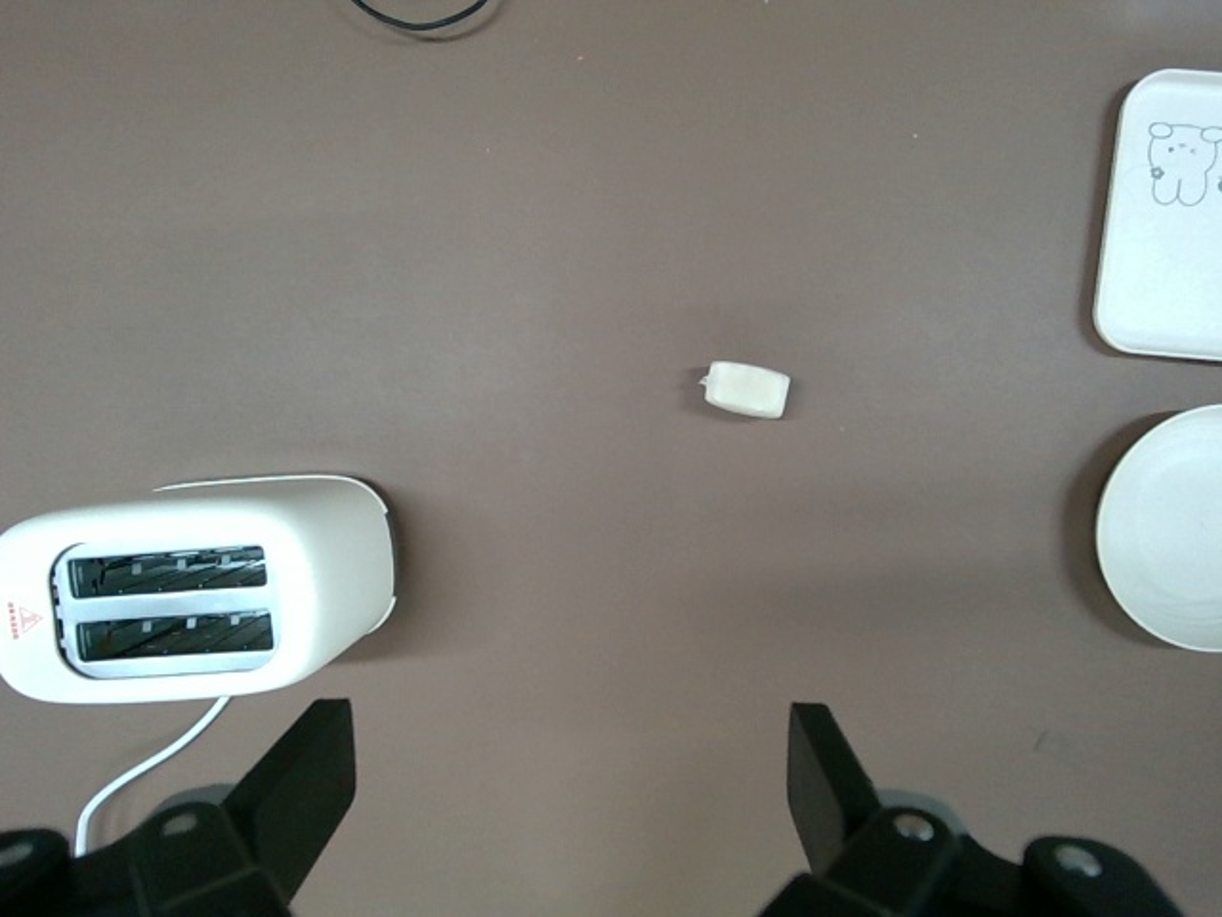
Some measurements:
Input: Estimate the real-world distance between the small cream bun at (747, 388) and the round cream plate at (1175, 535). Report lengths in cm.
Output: 37.7
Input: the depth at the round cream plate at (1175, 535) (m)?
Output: 0.601
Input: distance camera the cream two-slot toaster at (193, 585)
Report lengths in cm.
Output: 51.8
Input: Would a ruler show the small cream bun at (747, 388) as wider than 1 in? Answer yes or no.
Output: yes
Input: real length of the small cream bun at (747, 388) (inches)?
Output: 2.7
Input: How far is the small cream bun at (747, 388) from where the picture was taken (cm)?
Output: 56.9
